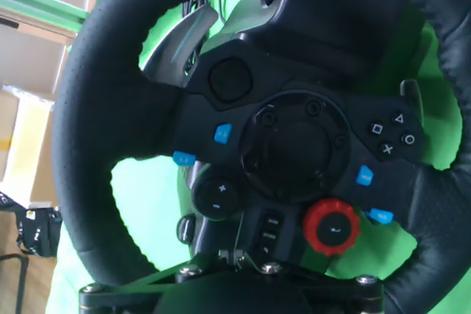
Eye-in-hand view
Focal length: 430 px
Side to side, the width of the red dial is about 0.034 m.
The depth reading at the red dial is 0.265 m.
